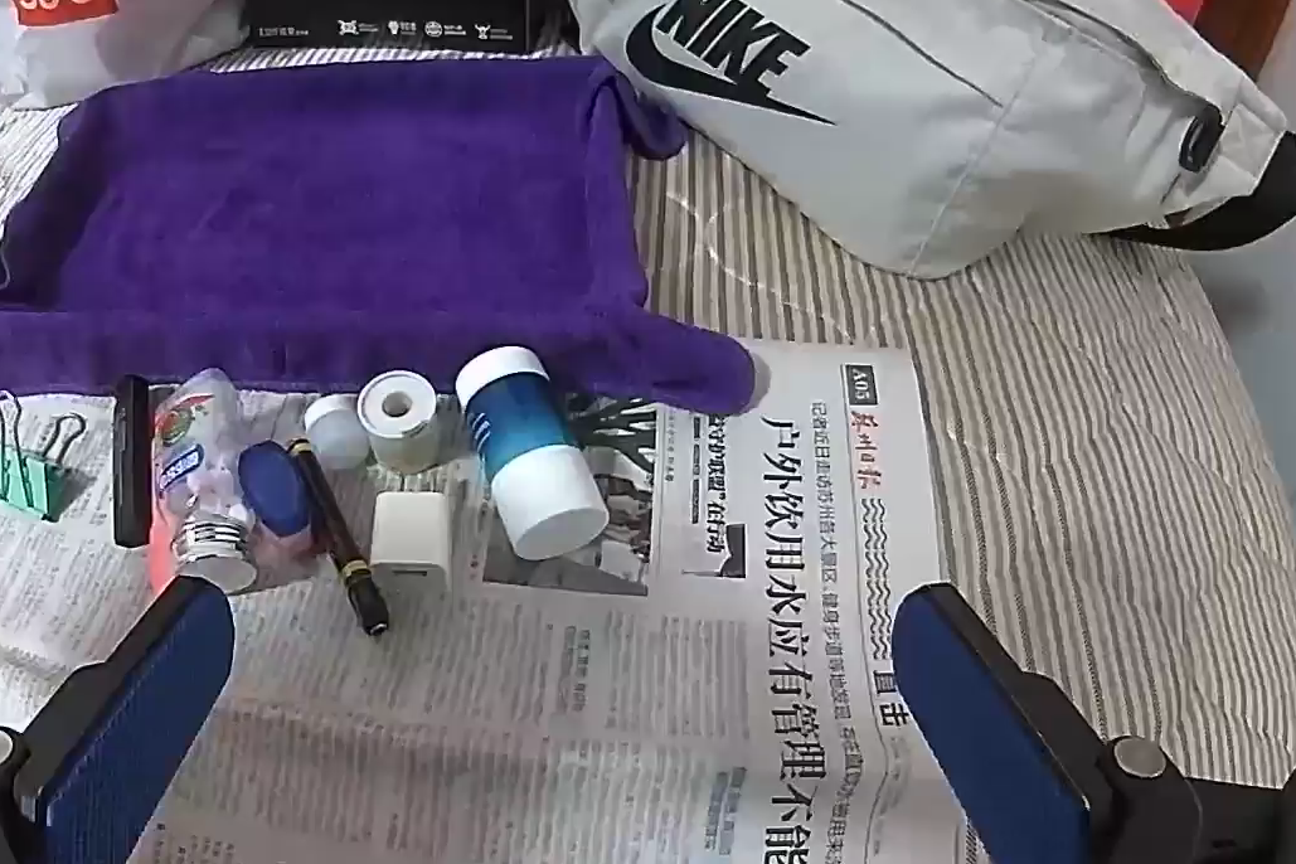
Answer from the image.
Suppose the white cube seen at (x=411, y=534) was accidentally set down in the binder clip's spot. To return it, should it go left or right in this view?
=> right
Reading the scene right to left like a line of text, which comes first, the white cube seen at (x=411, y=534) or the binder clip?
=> the white cube
